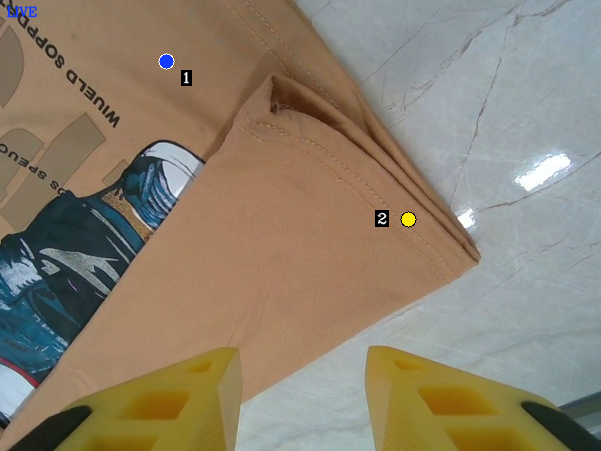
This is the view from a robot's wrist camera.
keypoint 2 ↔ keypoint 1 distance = 5.2 inches
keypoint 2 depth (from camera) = 6.7 inches
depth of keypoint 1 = 6.5 inches
